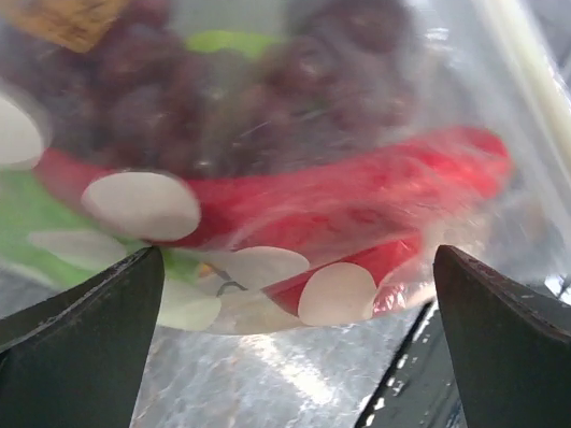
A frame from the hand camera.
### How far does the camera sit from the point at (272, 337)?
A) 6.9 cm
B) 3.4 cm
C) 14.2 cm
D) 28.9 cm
D

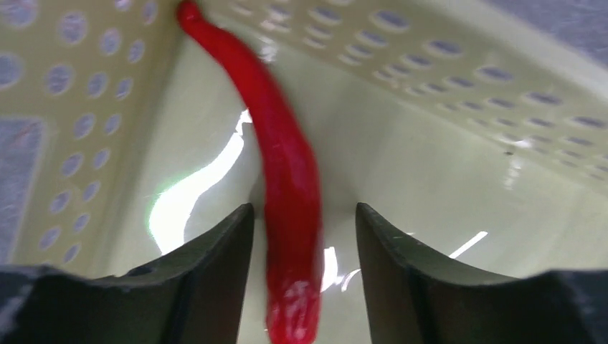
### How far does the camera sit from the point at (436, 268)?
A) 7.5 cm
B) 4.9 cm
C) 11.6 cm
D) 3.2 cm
A

